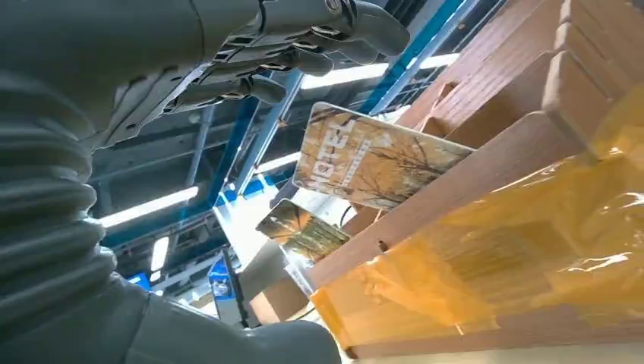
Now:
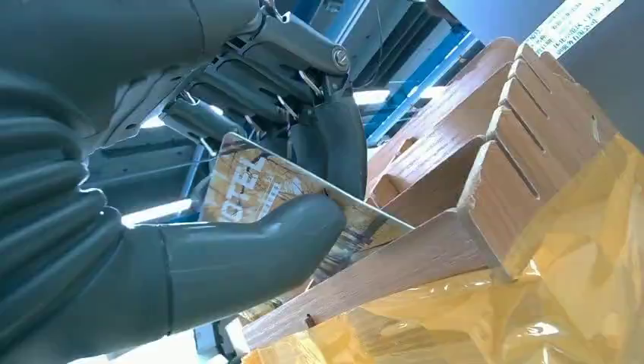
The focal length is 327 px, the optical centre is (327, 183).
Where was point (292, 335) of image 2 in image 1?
[364, 264]
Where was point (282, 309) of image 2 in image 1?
[350, 243]
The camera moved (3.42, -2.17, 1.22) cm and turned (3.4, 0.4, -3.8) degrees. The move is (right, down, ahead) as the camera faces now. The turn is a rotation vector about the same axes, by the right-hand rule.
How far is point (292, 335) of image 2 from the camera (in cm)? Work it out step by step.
Same point in image 1: (364, 264)
Lens distortion: small
With the camera's turn undone = (364, 264) rotated by (-3.4, -0.4, 3.8) degrees = (356, 287)
Disparity in x = 356 - 292 = 64 px
Pixels from centre = 356 - 327 = 29 px
Depth = (focal length * move right - pixels from centre * move ahead) / disparity = (327 * 3.42 - 29 * 1.22) / 64 = (1118.34 - 35.38) / 64 = 1082.96 / 64 = 16.9 cm
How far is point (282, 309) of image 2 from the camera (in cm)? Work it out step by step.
Same point in image 1: (350, 243)
Lens distortion: small
With the camera's turn undone = (350, 243) rotated by (-3.4, -0.4, 3.8) degrees = (343, 265)
Disparity in x = 343 - 282 = 61 px
Pixels from centre = 343 - 327 = 16 px
Depth = (focal length * move right - pixels from centre * move ahead) / disparity = (327 * 3.42 - 16 * 1.22) / 61 = (1118.34 - 19.52) / 61 = 1098.82 / 61 = 18.0 cm
